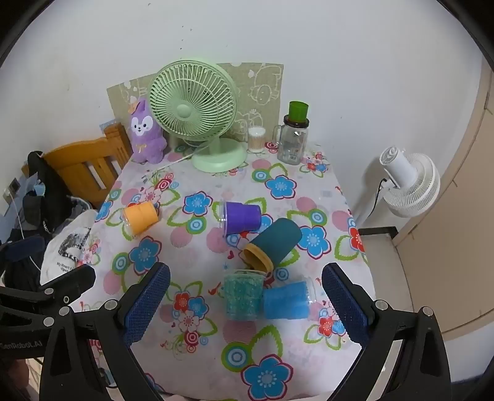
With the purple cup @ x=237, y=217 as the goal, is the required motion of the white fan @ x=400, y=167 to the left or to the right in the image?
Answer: left
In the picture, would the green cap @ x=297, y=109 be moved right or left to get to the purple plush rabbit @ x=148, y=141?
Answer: left
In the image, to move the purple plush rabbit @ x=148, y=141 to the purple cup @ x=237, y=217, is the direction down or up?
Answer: down
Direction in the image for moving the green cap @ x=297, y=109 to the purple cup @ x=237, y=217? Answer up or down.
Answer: down
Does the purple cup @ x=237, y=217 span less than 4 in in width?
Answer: yep
